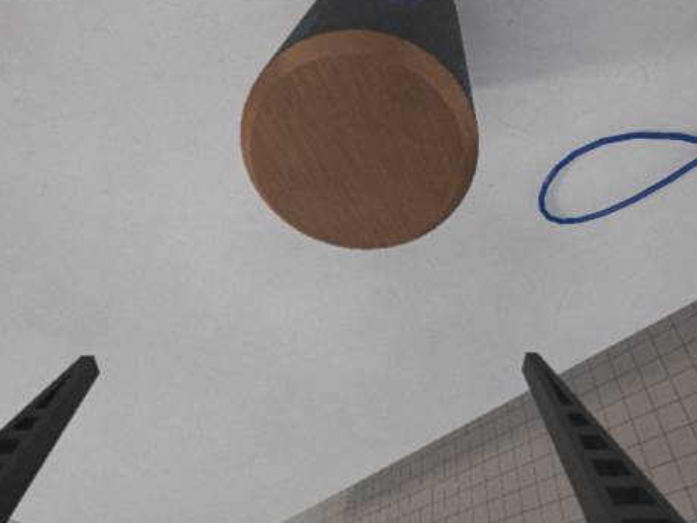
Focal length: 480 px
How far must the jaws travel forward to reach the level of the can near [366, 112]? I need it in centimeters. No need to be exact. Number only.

3

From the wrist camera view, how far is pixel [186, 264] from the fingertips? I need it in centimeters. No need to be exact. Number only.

25

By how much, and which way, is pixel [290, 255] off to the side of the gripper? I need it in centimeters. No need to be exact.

3 left

